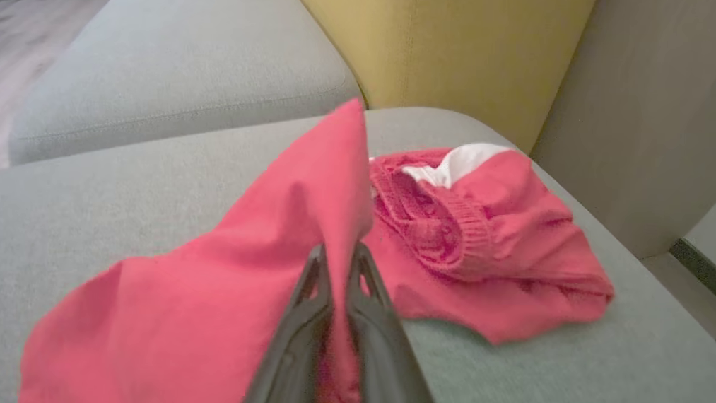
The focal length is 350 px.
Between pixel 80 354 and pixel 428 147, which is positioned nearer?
pixel 80 354

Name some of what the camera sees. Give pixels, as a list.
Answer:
- red garment (179,324)

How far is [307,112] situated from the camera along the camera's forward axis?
1.780 feet

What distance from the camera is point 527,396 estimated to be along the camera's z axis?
7.20 inches

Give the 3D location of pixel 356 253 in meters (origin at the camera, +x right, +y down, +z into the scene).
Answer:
(0.000, 0.015, 0.098)

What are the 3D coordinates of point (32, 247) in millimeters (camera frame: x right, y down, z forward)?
(-239, 33, 233)

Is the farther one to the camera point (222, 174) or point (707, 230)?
point (707, 230)

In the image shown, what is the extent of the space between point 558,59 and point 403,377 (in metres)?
0.622

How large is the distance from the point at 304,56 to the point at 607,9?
449mm

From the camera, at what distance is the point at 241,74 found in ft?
1.763

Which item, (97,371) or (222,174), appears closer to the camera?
(97,371)

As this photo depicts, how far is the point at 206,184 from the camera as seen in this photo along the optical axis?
0.297 meters

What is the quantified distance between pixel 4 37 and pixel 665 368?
2983 mm

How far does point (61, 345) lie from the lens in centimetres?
15.3

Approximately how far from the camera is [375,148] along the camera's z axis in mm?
351

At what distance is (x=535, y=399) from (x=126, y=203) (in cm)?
31.6

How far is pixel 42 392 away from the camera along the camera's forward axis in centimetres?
14.7

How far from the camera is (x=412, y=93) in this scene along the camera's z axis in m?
0.532
